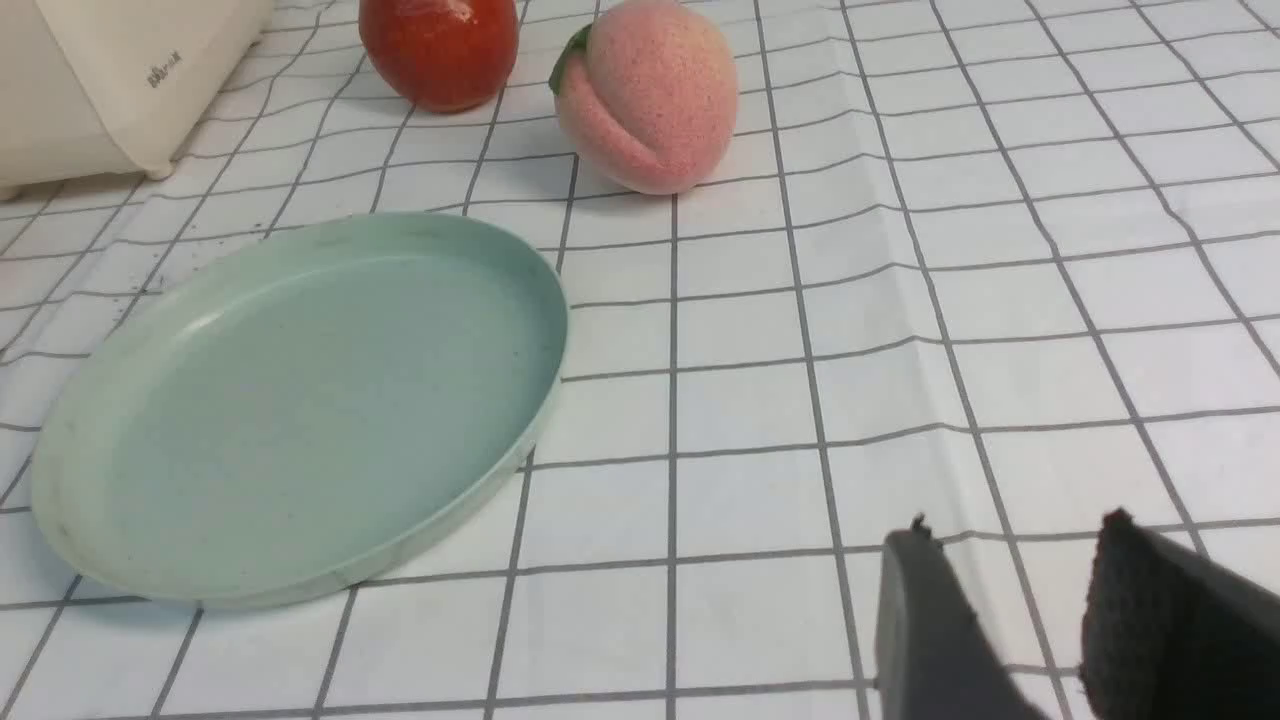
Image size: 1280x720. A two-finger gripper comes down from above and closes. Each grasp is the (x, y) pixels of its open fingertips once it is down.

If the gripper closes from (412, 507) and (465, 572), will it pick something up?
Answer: Yes

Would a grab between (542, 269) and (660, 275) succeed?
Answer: No

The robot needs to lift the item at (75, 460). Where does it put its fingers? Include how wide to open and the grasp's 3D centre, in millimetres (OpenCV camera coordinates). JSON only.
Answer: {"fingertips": [[72, 603], [140, 543]], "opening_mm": 24, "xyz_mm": [-171, 61, 281]}

